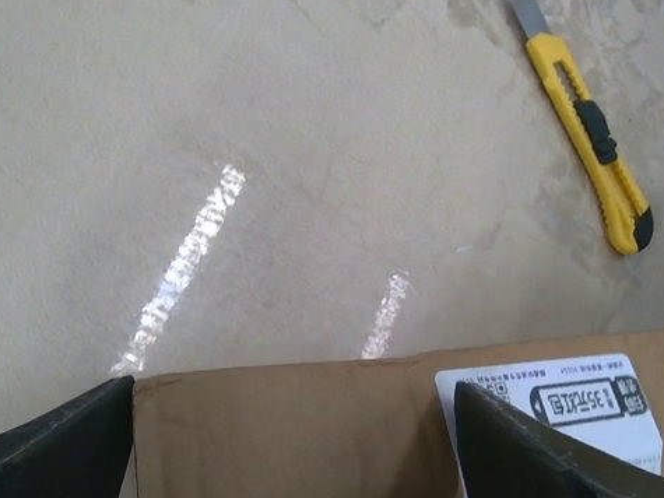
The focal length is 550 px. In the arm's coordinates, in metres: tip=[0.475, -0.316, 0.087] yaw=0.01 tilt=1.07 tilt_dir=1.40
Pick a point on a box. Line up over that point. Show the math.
Box: pixel (302, 491)
Spot straight below the gripper: (294, 393)
Error right in the image ≈ 0.000 m
Error up in the image ≈ -0.025 m
Image right, in the arm's axes = (cos(yaw), sin(yaw)) = (cos(0.01), sin(0.01)) = (1.000, 0.010)
Image up, in the arm's axes = (-sin(yaw), cos(yaw)) = (-0.010, 1.000)
Move = error right × image right + error up × image up = 0.000 × (1.000, 0.010) + (-0.025) × (-0.010, 1.000) = (0.000, -0.025) m
Goal = tip + move = (0.475, -0.316) + (0.000, -0.025) = (0.475, -0.341) m
Length of the move = √(0.000² + (-0.025)²) = 0.025 m
Lined up already (within 0.02 m)? 0.025 ≥ 0.02, so no
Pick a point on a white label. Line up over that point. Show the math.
White label: pixel (590, 397)
Spot straight below the gripper: (294, 393)
Error right in the image ≈ 0.095 m
Error up in the image ≈ -0.001 m
Image right, in the arm's axes = (cos(yaw), sin(yaw)) = (cos(0.01), sin(0.01)) = (1.000, 0.010)
Image up, in the arm's axes = (-sin(yaw), cos(yaw)) = (-0.010, 1.000)
Move = error right × image right + error up × image up = 0.095 × (1.000, 0.010) + (-0.001) × (-0.010, 1.000) = (0.095, 0.000) m
Goal = tip + move = (0.475, -0.316) + (0.095, 0.000) = (0.570, -0.316) m
Length of the move = √(0.095² + 0.000²) = 0.095 m
Lined up already (within 0.02 m)? 0.095 ≥ 0.02, so no
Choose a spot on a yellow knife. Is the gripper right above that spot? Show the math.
Yellow knife: pixel (621, 200)
Spot straight below the gripper: (294, 393)
Error right in the image ≈ 0.198 m
Error up in the image ≈ 0.107 m
Image right, in the arm's axes = (cos(yaw), sin(yaw)) = (cos(0.01), sin(0.01)) = (1.000, 0.010)
Image up, in the arm's axes = (-sin(yaw), cos(yaw)) = (-0.010, 1.000)
Move = error right × image right + error up × image up = 0.198 × (1.000, 0.010) + 0.107 × (-0.010, 1.000) = (0.197, 0.109) m
Goal = tip + move = (0.475, -0.316) + (0.197, 0.109) = (0.672, -0.207) m
Length of the move = √(0.197² + 0.109²) = 0.225 m
Lined up (within 0.02 m)? 0.225 ≥ 0.02, so no
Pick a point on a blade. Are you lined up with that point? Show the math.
Blade: pixel (529, 13)
Spot straight below the gripper: (294, 393)
Error right in the image ≈ 0.147 m
Error up in the image ≈ 0.209 m
Image right, in the arm's axes = (cos(yaw), sin(yaw)) = (cos(0.01), sin(0.01)) = (1.000, 0.010)
Image up, in the arm's axes = (-sin(yaw), cos(yaw)) = (-0.010, 1.000)
Move = error right × image right + error up × image up = 0.147 × (1.000, 0.010) + 0.209 × (-0.010, 1.000) = (0.145, 0.210) m
Goal = tip + move = (0.475, -0.316) + (0.145, 0.210) = (0.620, -0.106) m
Length of the move = √(0.145² + 0.210²) = 0.255 m
Lined up (within 0.02 m)? 0.255 ≥ 0.02, so no
